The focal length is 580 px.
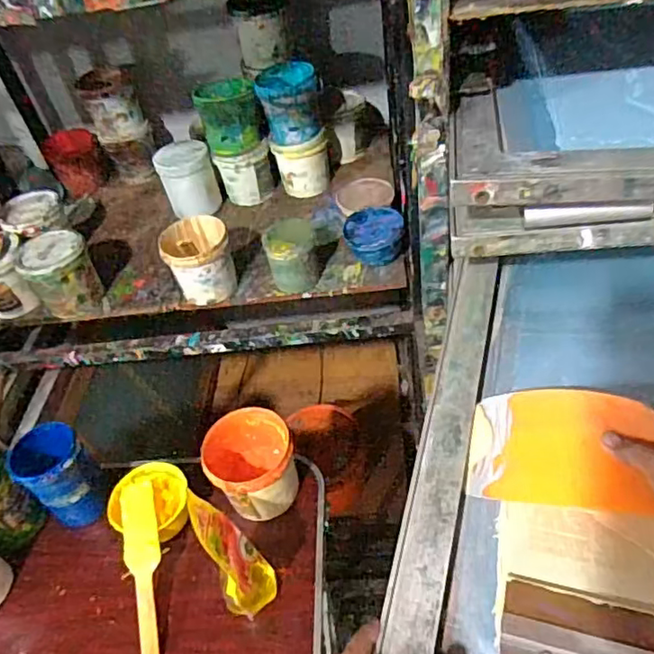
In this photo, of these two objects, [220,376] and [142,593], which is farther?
[220,376]

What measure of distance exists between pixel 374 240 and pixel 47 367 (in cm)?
69.0

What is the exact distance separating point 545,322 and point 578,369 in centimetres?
6.0

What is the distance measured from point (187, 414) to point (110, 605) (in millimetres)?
786

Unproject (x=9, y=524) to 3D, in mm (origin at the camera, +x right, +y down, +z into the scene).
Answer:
(-463, 289, 852)

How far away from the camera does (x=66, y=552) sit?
2.874 ft

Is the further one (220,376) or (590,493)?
(220,376)

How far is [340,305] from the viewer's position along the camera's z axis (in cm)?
105.8

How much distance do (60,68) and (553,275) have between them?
4.012 feet

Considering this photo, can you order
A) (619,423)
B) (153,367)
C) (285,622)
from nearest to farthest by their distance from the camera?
(619,423)
(285,622)
(153,367)

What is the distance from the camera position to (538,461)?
49.1cm

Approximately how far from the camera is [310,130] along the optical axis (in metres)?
1.184

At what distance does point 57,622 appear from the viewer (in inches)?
32.27

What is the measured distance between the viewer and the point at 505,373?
0.561m

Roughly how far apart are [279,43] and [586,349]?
90.2 cm

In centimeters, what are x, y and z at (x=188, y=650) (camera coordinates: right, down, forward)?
(-17.9, 41.8, 75.4)

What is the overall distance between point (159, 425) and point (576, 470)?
1246mm

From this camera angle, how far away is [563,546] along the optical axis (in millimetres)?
461

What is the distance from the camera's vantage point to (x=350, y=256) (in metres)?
1.125

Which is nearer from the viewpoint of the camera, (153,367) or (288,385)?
(153,367)

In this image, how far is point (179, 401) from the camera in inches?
61.38

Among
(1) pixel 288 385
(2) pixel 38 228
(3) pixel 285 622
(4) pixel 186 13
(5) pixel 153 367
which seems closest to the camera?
(3) pixel 285 622

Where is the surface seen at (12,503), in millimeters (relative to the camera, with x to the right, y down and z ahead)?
(-462, 259, 857)
